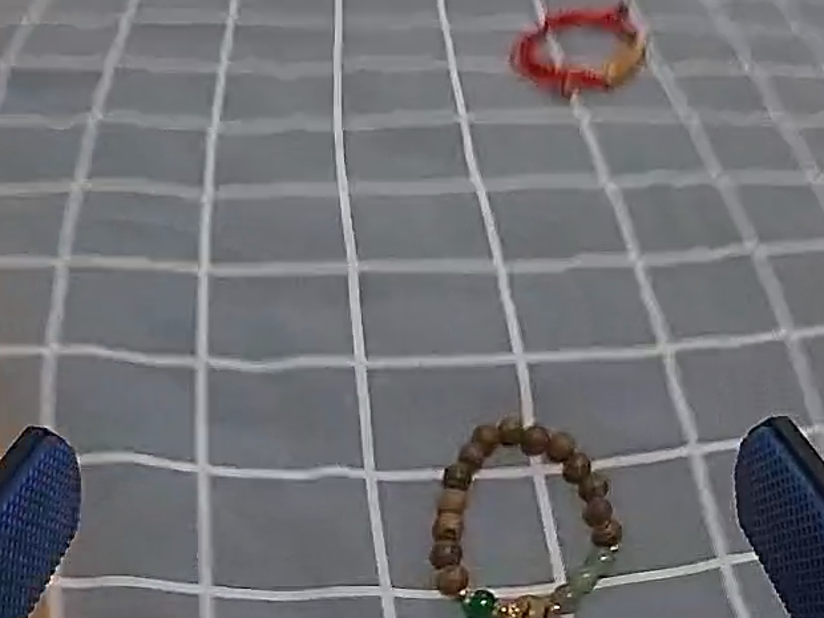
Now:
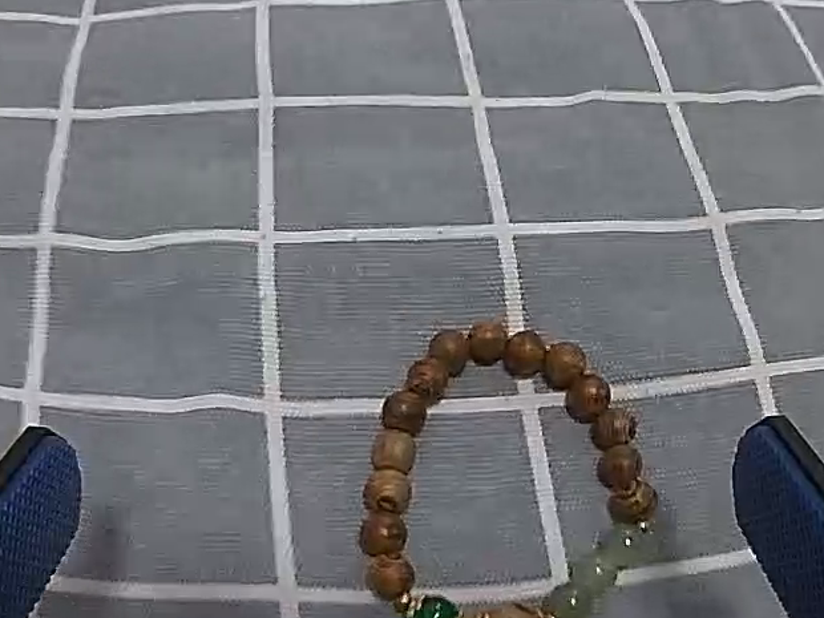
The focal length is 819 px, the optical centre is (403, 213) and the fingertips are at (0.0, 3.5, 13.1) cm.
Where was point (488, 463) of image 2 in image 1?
[513, 510]
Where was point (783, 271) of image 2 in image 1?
[715, 381]
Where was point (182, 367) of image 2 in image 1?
[308, 449]
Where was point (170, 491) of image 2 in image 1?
[304, 530]
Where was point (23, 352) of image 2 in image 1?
[192, 439]
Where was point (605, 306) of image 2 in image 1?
[589, 407]
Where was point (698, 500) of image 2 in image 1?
[651, 533]
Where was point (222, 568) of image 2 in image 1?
[342, 576]
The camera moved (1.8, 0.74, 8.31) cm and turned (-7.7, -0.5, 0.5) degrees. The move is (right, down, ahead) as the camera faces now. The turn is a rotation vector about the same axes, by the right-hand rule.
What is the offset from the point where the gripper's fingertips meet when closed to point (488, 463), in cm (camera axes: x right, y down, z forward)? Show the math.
Same point in image 1: (513, 510)
Lens distortion: too large to triangulate
Depth: about 14.8 cm
Right of the camera: about 1.6 cm
Down from the camera: about 4.7 cm
Offset = (right, down, depth) - fingertips = (1.6, 4.7, 14.8) - (0.0, 3.5, 13.1) = (1.6, 1.2, 1.7) cm
Would closing now pinch that exact spot? maybe
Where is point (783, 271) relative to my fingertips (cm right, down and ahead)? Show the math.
Same point in image 1: (715, 381)
Lens distortion: significant, but it mostly cancels in the depth
Without the rotation = (715, 381) rotated by (7.7, 0.5, -0.5) degrees = (718, 266)
Parallax in x = 718 - 783 = -65 px
Pixels from centre = 718 - 403 = 315 px
Depth = (focal length * move right - pixels from centre * move ahead) / parallax = (819 * 1.8 - 315 * 8.31) / (-65) = (1474.2 - 2617.65) / (-65) = -1143.45 / (-65) = 17.6 cm
Right of the camera: about 8.8 cm
Down from the camera: about 1.4 cm
Offset = (right, down, depth) - fingertips = (8.8, 1.4, 17.6) - (0.0, 3.5, 13.1) = (8.8, -2.1, 4.5) cm
Would closing now pinch that exact spot? no
